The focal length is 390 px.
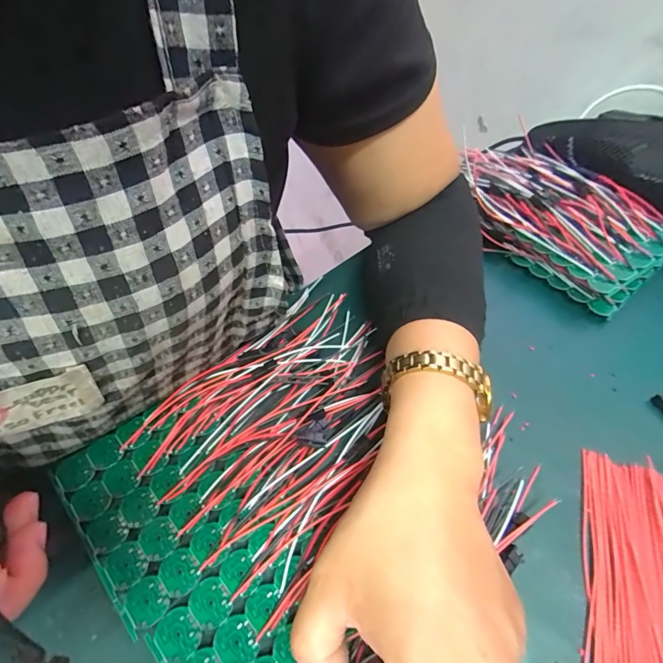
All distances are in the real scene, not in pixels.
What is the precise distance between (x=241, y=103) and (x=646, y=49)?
499 mm

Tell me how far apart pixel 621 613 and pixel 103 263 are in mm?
283

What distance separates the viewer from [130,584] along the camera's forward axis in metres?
0.190

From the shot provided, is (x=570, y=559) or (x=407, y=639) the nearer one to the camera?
(x=407, y=639)

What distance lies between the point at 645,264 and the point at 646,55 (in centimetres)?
27.5

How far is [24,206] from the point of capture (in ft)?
0.407

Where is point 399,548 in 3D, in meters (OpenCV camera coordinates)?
(0.025, 0.081, 0.140)

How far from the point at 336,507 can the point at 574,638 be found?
13.0 cm

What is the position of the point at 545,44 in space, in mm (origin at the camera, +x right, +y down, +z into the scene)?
(264, -353, 487)

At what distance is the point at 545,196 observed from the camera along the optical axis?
1.129 feet

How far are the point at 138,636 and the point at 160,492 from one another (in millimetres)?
66

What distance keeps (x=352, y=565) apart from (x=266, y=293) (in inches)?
5.48

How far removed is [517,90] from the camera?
1.725 feet

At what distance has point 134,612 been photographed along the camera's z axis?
183 millimetres

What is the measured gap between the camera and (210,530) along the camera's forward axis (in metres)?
0.206

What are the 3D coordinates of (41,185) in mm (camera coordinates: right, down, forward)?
(-91, -45, 123)

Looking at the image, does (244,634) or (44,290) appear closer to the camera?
(44,290)

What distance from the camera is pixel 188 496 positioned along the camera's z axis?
0.216m

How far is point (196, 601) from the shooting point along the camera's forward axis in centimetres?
18.6

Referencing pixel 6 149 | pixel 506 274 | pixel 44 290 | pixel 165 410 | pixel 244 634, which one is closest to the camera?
pixel 6 149

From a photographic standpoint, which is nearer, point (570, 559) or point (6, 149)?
point (6, 149)

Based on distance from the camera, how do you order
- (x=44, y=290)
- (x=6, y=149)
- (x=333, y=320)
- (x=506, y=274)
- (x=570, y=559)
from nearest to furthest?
(x=6, y=149), (x=44, y=290), (x=570, y=559), (x=333, y=320), (x=506, y=274)

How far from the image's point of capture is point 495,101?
1.834 feet
